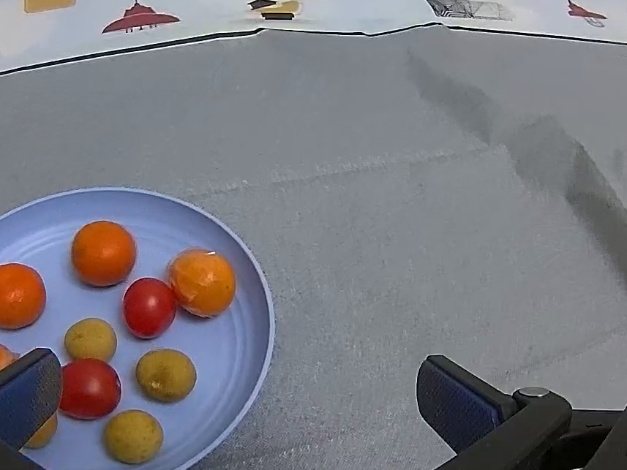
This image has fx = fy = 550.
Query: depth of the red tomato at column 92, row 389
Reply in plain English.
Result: In this image, the depth of the red tomato at column 92, row 389 is roughly 25.1 centimeters.
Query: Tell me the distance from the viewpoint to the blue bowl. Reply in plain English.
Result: The picture puts the blue bowl at a depth of 28.8 centimeters.
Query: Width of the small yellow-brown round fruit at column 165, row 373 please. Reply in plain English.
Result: Side to side, the width of the small yellow-brown round fruit at column 165, row 373 is about 3.0 centimeters.
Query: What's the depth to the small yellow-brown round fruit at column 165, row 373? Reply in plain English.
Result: The range from the camera to the small yellow-brown round fruit at column 165, row 373 is 26.1 centimeters.
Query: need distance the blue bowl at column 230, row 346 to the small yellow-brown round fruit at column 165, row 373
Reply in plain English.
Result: A string stretched from the blue bowl at column 230, row 346 to the small yellow-brown round fruit at column 165, row 373 would measure 4.2 centimeters.
